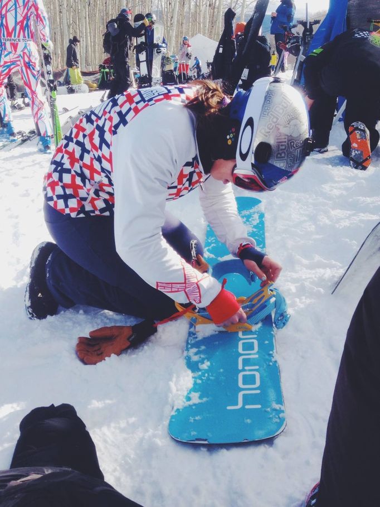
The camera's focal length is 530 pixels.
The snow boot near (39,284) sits 174 cm from the camera.
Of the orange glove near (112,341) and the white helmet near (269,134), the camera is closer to the white helmet.
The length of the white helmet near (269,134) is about 27 cm.
